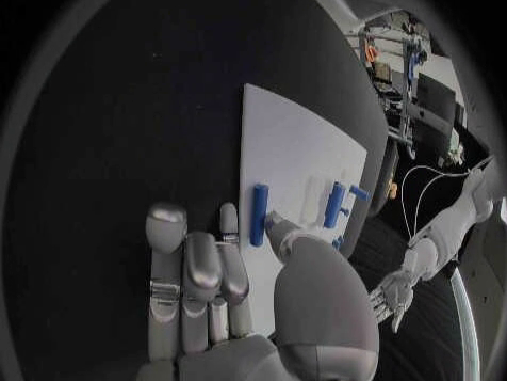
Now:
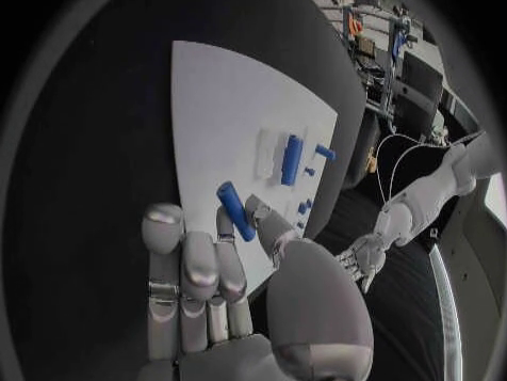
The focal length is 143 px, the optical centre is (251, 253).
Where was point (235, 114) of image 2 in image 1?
[291, 163]
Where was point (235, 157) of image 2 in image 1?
[288, 203]
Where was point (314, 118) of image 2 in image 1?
[350, 160]
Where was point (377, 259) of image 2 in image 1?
[405, 297]
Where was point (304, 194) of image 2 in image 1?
[337, 232]
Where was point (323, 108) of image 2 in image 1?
[356, 149]
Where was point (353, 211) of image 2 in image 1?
[375, 240]
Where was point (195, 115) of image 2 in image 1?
[259, 163]
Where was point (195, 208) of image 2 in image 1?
[250, 251]
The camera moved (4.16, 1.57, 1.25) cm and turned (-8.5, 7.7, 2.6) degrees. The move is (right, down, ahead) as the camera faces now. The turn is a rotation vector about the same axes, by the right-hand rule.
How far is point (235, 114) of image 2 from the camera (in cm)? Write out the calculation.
Match in image 1: (291, 163)
Lens distortion: too large to triangulate
Estimated depth ≈ 13.4 cm
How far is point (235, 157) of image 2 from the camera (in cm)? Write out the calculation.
Match in image 1: (288, 203)
Lens distortion: too large to triangulate
Estimated depth ≈ 16.4 cm
